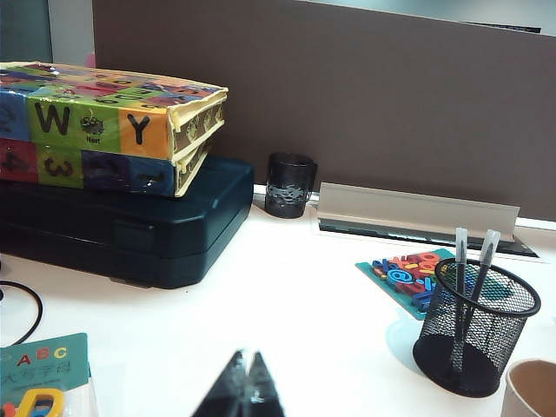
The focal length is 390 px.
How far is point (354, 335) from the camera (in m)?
0.42
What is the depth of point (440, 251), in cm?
63.1
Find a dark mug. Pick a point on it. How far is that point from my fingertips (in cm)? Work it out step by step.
Where the fingertips would meet: at (246, 367), depth ≈ 9.5 cm
Dark mug: at (292, 171), depth ≈ 65.9 cm
Ahead = object depth - fingertip depth = 65.9 - 9.5 = 56.4 cm
Right of the fingertips ≈ 2.1 cm
Down from the fingertips ≈ -10.2 cm
Straight-line distance = sqrt(ahead^2 + right^2 + down^2) = sqrt(56.4^2 + 2.1^2 + (-10.2)^2) = 57.4 cm
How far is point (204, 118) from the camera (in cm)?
55.1
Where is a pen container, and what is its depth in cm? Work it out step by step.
Position in the image: (464, 347)
Opposite edges: (439, 384), (497, 267)
Apparent span = sqrt((497 - 439)^2 + (384 - 267)^2) = 131 px
Physical span ≈ 12.7 cm
Distance = focal length * physical span / apparent span = 390 * 12.7 / 131 = 37.8 cm
